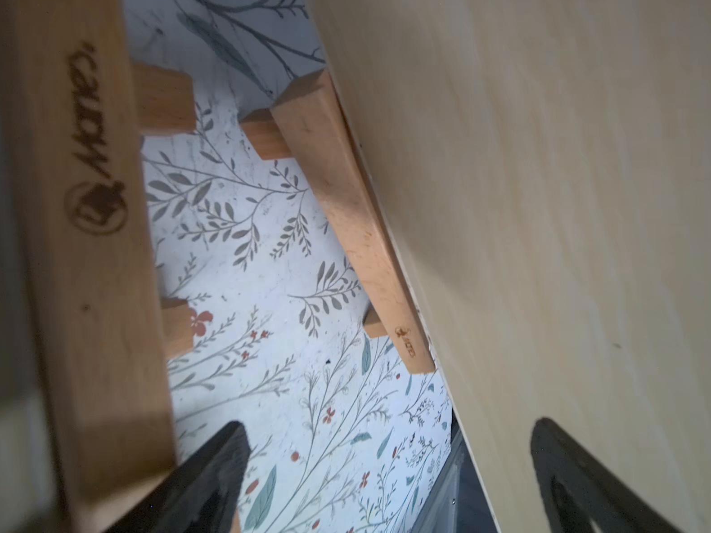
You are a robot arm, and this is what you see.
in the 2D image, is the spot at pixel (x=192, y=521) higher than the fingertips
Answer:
No.
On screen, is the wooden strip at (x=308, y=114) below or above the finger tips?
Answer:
The wooden strip at (x=308, y=114) appears above the finger tips in the 2D image.
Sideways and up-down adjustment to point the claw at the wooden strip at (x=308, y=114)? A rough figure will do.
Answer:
Needs 1in left and 3in up to point at the wooden strip at (x=308, y=114).
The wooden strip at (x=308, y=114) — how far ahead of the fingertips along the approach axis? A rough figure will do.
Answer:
About 2in.
